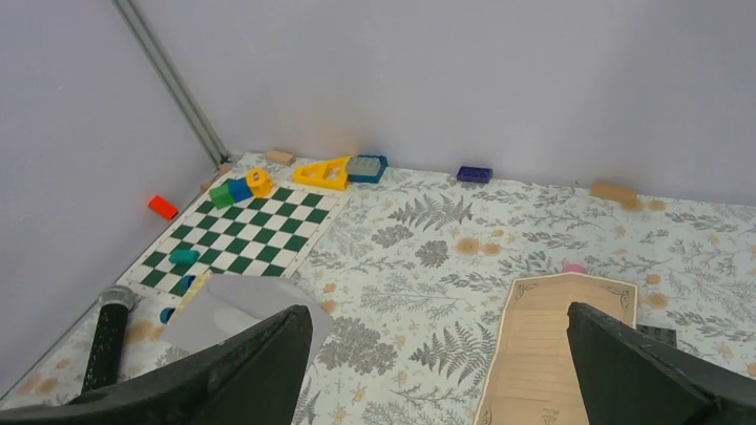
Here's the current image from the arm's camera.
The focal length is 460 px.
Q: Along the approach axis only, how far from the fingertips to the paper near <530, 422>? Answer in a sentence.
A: Ignoring sideways offset, the paper near <530, 422> is ahead of the fingertips along the gripper's pointing direction by 113 millimetres.
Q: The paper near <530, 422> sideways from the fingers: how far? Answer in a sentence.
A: Centering the tool tip on the paper near <530, 422> calls for a sideways translation of 107 millimetres to the right.
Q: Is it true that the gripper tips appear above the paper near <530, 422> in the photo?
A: Yes.
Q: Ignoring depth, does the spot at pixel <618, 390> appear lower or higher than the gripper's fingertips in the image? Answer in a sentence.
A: In the image, the spot at pixel <618, 390> appears lower than the gripper's fingertips.
